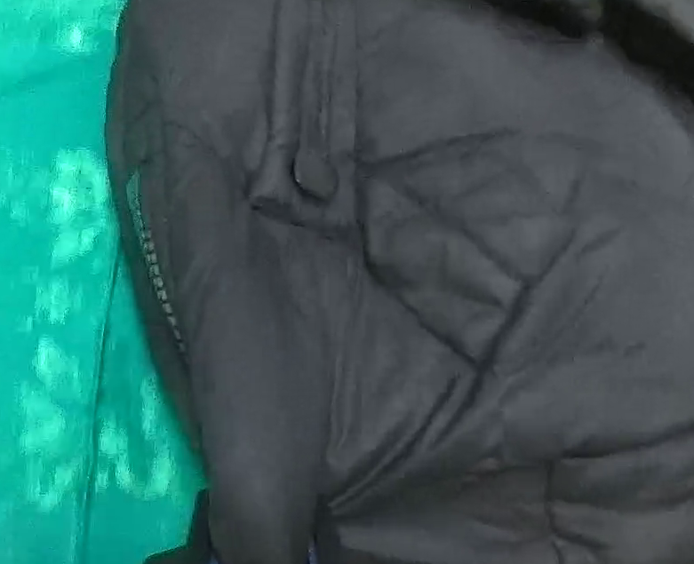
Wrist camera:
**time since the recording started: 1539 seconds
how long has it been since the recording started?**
1539 seconds

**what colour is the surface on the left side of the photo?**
bright teal green

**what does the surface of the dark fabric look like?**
it's wrinkled, with lots of creases and folds.

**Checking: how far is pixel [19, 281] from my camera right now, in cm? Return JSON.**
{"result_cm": 15.9}

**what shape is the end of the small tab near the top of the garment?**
the end of the tab is rounded.

